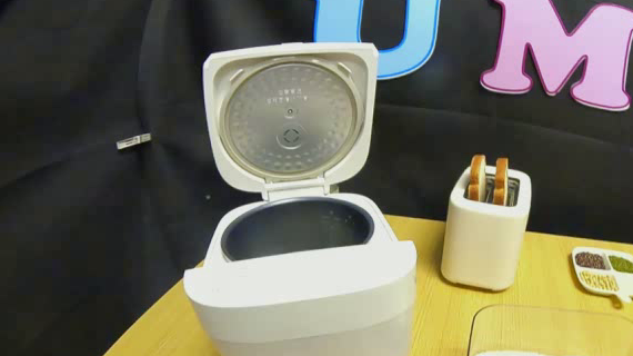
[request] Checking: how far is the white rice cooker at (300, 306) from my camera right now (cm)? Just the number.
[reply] 28.1
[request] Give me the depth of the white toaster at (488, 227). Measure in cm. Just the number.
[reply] 45.5
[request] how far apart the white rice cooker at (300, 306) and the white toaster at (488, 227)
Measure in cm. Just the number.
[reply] 31.5
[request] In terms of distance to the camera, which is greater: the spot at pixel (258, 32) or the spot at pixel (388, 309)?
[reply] spot at pixel (258, 32)
